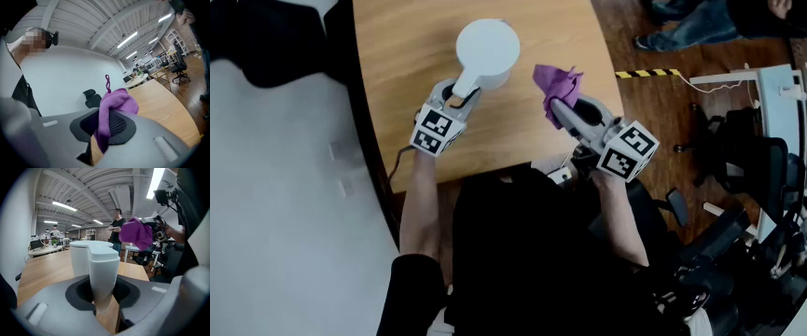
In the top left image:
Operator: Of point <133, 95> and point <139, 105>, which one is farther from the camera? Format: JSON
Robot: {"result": "point <133, 95>"}
